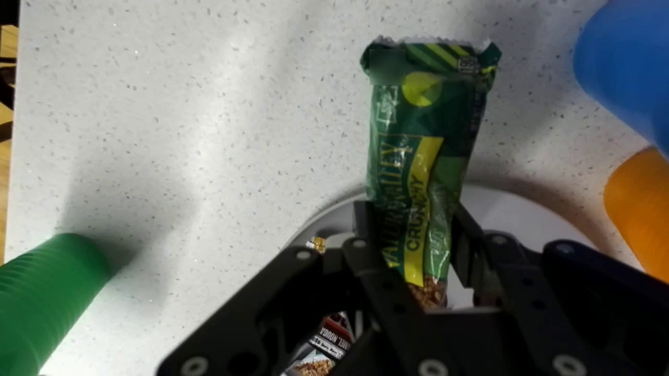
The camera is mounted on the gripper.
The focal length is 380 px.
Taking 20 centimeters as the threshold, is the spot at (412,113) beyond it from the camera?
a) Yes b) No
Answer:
b) No
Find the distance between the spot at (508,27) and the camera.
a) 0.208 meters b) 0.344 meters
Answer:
a) 0.208 meters
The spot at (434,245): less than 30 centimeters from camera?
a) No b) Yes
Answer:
b) Yes
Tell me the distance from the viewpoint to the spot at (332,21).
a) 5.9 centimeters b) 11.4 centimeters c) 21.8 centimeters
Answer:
c) 21.8 centimeters
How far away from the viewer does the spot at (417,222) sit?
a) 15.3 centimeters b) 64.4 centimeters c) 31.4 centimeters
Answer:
a) 15.3 centimeters
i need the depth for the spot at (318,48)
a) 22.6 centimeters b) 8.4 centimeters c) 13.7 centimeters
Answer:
a) 22.6 centimeters
